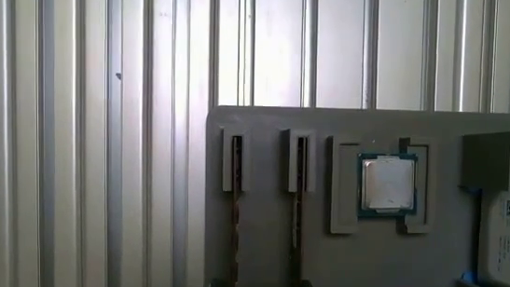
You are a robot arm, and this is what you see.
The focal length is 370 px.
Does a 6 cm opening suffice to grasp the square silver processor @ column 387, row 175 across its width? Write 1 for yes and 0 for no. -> 1
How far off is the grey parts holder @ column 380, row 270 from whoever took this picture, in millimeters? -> approximately 230 mm
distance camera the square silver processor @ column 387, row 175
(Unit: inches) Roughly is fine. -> approximately 8 in
